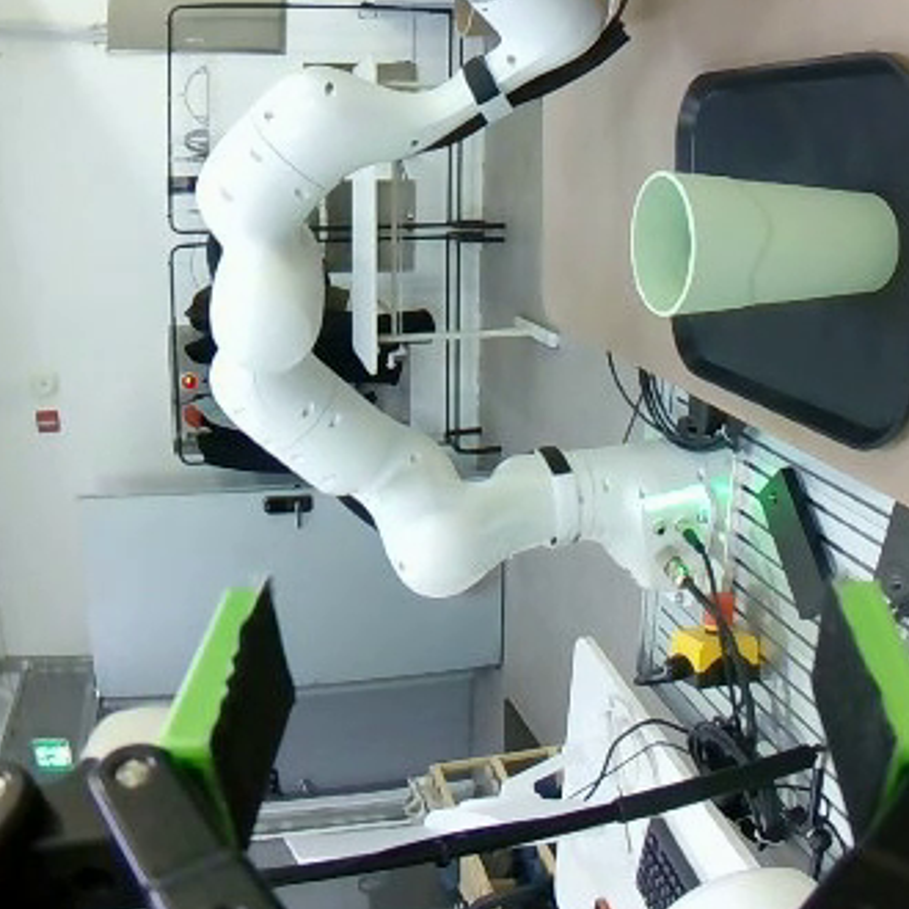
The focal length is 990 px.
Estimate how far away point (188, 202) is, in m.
4.246
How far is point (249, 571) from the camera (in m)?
4.177
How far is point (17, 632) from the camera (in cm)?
441.8
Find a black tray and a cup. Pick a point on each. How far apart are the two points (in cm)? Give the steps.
Black tray: pixel (836, 122), depth: about 66.0 cm
Cup: pixel (720, 241), depth: about 55.0 cm
Difference across the image: about 14.8 cm
Depth difference = 66.0 - 55.0 = 11.0 cm
Straight-line distance = sqrt(difference across the image^2 + depth difference^2) = sqrt(14.8^2 + 11.0^2) = 18.4 cm
